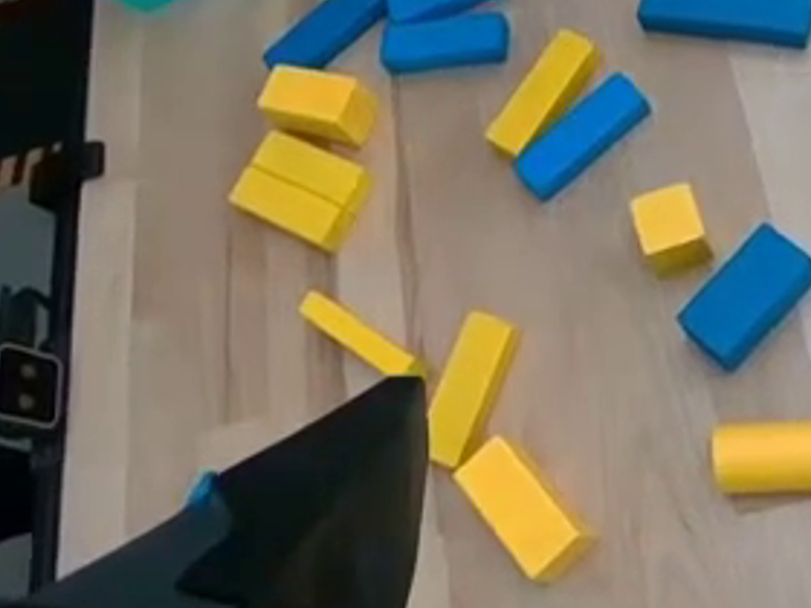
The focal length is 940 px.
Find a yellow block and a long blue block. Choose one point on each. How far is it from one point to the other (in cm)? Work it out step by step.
Yellow block: at (545, 537), depth ≈ 40.7 cm
Long blue block: at (763, 279), depth ≈ 41.7 cm
Difference in the image plane ≈ 14.8 cm
Depth difference = 41.7 − 40.7 = 1.0 cm
Straight-line distance = √(difference in the image plane² + depth difference²) = √(14.8² + 1.0²) = 14.8 cm
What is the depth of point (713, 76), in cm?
49.2
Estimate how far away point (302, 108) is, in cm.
53.5
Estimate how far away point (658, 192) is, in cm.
44.6
